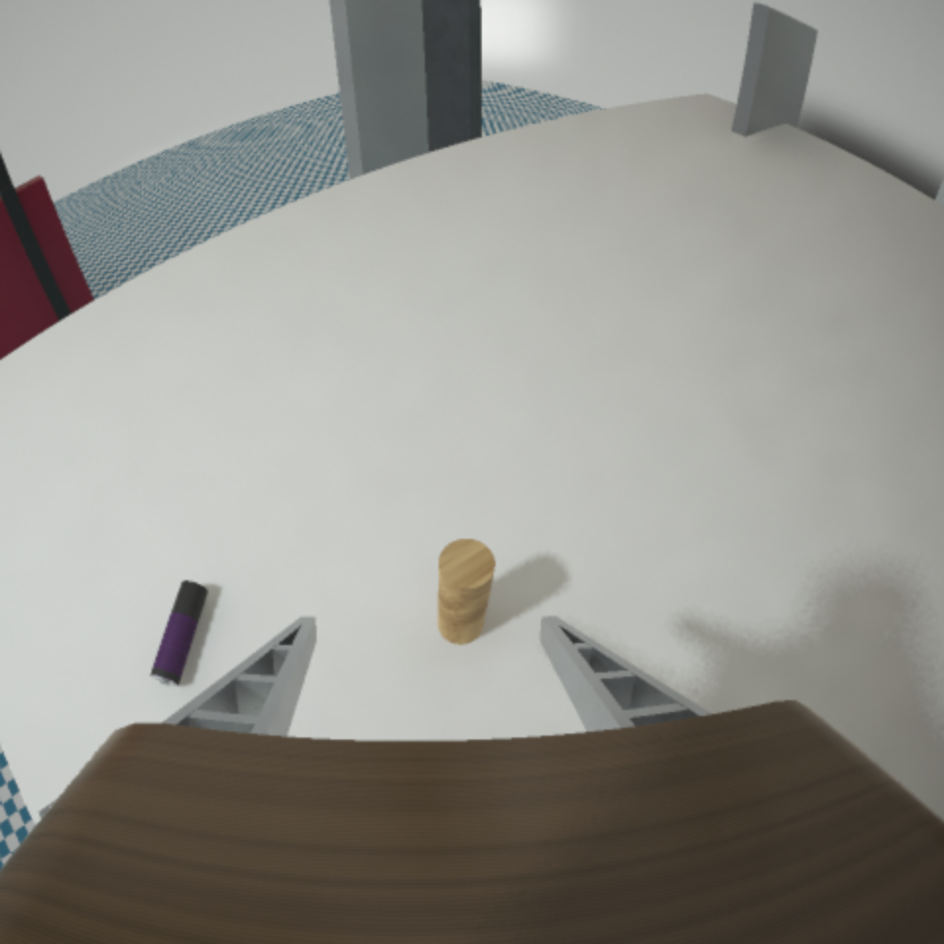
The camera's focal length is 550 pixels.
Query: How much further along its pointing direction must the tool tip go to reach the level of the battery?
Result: 0.101 meters
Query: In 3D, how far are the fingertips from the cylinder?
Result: 0.069 meters
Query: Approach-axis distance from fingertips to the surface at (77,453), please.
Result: 0.205 meters
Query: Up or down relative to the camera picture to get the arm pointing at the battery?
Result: Down
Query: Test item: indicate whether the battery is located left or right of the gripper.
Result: Left
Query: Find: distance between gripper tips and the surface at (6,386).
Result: 0.444 meters
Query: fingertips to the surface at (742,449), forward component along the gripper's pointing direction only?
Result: 0.175 meters
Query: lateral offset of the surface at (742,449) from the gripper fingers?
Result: 0.207 meters right
